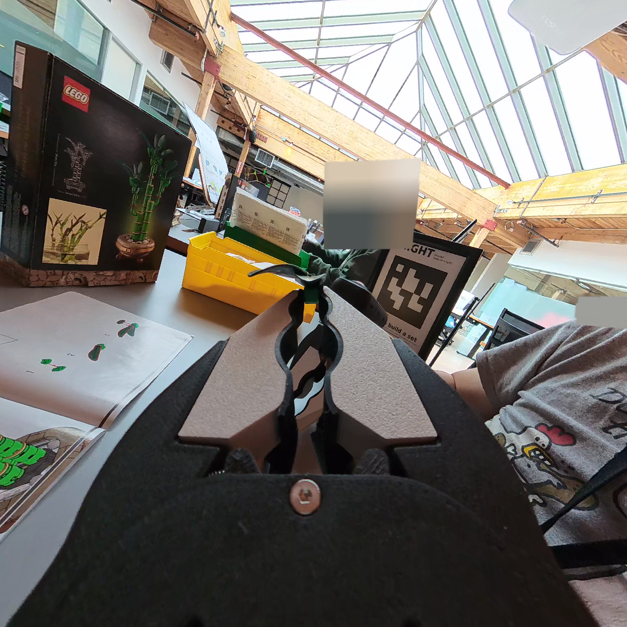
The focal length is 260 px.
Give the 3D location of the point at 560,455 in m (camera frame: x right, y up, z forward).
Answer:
(0.261, -0.150, 0.278)

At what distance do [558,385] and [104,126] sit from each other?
0.649m

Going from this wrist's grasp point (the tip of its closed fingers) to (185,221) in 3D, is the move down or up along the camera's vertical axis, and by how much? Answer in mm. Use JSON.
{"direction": "up", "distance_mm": 377}

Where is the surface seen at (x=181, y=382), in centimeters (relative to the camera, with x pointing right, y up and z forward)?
(-4.0, -2.1, 7.9)

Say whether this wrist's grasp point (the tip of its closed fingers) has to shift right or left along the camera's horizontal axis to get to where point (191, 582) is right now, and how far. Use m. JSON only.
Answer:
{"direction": "left", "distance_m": 0.018}

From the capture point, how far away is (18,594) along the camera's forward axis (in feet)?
0.430

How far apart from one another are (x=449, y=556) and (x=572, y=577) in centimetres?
32.8

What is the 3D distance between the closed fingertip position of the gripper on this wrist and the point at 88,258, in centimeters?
40.8

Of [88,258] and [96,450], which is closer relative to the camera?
[96,450]

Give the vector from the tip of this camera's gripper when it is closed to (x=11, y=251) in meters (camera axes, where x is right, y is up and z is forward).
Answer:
(-0.385, 0.065, 0.183)

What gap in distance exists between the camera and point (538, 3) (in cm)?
151.5

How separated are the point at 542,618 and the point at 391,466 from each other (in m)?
0.029

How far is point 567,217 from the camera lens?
4.807 m

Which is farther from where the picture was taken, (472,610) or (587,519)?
(587,519)

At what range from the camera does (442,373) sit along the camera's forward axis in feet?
1.656

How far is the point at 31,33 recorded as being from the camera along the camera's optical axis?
3486 mm

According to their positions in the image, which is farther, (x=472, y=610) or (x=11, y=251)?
(x=11, y=251)

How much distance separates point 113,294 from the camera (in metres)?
0.416

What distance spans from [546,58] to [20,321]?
7.421m

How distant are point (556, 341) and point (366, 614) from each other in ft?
1.541

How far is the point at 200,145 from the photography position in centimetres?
122.4

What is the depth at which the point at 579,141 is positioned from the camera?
4.866 metres

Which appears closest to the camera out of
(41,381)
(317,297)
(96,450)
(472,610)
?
(472,610)

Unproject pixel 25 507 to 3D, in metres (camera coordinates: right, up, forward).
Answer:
(-0.173, -0.117, 0.158)

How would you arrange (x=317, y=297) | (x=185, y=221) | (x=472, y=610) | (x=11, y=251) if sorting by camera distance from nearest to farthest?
1. (x=472, y=610)
2. (x=317, y=297)
3. (x=11, y=251)
4. (x=185, y=221)

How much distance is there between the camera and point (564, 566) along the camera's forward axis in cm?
23.0

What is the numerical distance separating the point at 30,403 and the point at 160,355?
0.128m
